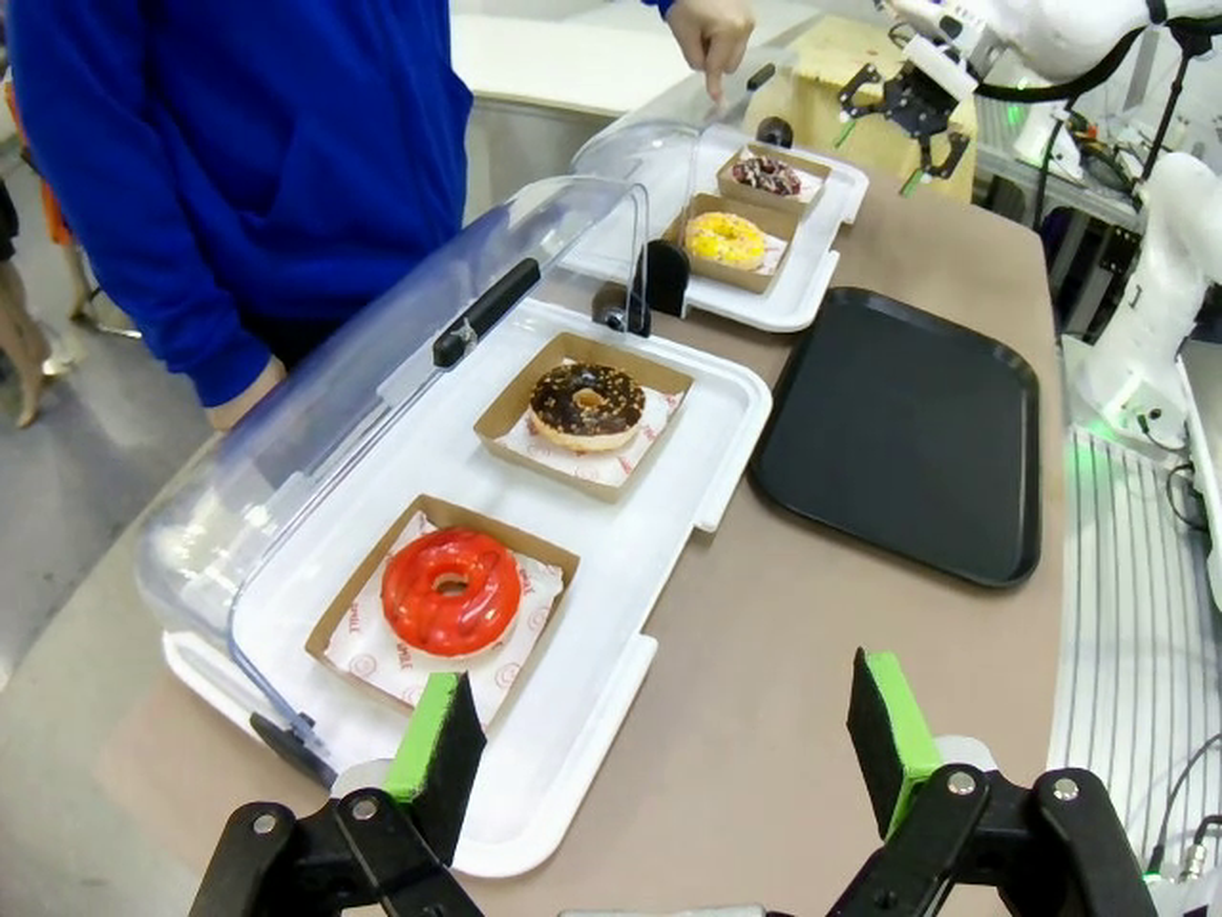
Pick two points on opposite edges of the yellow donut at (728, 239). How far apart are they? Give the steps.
Actual span ≈ 9.2 cm
Opposite edges: (686, 227), (765, 249)
Span in pixels = √((765 − 686)² + (249 − 227)²) = 82 px
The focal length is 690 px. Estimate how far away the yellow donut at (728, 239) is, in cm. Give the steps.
Depth = focal length × actual span / span in pixels = 690 × 9.2 / 82 = 77.4 cm
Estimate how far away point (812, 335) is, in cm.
68.4
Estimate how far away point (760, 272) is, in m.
0.739
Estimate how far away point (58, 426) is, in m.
1.726
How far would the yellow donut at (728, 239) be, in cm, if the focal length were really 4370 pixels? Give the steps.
Depth = focal length × actual span / span in pixels = 4370 × 9.2 / 82 = 490.3 cm
